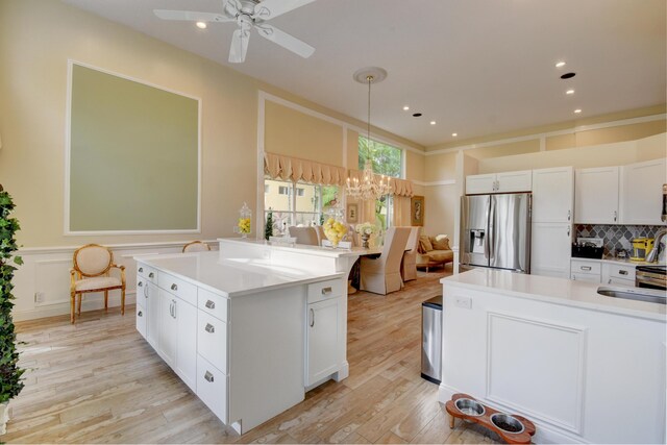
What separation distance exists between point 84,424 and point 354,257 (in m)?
2.00

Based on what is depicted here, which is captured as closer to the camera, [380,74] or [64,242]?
[64,242]

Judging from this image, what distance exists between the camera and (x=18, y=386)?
150 cm

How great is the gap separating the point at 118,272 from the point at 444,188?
27.0ft

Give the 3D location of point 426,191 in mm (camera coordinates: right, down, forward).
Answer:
(2977, -998, 9297)

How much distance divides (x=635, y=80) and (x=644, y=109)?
1.60 metres

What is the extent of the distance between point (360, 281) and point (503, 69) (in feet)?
13.8

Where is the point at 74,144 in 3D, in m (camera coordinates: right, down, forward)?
(-3.19, -0.96, 3.59)

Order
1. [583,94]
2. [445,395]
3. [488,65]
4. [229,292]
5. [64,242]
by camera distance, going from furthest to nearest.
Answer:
[583,94], [488,65], [64,242], [445,395], [229,292]

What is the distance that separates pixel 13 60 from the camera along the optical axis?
3217mm

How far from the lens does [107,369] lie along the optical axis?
7.79 feet

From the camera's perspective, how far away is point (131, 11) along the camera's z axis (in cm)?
362

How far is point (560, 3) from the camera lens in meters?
3.23

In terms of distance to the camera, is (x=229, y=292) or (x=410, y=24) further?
(x=410, y=24)

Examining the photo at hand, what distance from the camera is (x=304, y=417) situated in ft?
6.05

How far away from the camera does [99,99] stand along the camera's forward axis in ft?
12.3

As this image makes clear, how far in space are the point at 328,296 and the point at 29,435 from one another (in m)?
1.89

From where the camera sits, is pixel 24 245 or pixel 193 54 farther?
pixel 193 54

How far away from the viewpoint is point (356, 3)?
3.32 m

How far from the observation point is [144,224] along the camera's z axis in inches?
163

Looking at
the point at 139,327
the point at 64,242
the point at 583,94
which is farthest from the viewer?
the point at 583,94

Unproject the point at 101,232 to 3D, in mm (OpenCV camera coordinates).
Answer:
(-3029, 136, 3805)

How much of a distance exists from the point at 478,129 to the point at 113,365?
27.8 feet
